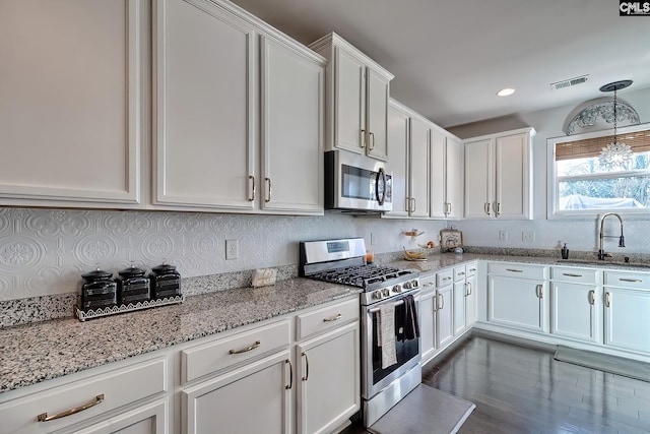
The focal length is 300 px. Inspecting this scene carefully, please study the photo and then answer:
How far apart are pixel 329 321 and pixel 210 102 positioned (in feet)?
4.39

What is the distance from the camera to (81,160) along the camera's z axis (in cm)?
113

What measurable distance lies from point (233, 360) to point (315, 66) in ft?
5.97

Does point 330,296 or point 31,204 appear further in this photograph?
point 330,296

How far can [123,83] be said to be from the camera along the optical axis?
4.00ft

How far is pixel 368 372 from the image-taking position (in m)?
1.91

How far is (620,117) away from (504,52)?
199 centimetres

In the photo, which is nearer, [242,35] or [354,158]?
[242,35]

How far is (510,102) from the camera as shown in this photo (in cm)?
343

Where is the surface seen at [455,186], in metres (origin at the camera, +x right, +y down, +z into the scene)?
(1.71, -0.40, 3.90)

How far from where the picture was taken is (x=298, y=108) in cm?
191

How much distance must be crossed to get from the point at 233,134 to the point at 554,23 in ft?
7.45

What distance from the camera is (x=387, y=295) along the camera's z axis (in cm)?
208

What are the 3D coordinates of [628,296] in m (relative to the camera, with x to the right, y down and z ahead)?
(2.88, 0.75, 2.83)

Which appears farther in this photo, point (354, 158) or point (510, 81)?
point (510, 81)

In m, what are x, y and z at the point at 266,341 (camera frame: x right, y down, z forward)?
(-0.27, 0.58, 1.40)

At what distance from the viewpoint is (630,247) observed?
3.20 meters

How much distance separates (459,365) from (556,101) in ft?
10.2

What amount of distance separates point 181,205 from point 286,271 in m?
1.02

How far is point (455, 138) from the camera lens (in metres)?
3.89

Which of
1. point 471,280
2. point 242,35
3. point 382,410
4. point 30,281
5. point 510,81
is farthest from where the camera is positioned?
point 471,280

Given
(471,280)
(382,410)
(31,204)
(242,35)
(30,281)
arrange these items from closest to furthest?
1. (31,204)
2. (30,281)
3. (242,35)
4. (382,410)
5. (471,280)

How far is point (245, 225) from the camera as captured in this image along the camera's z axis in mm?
2004
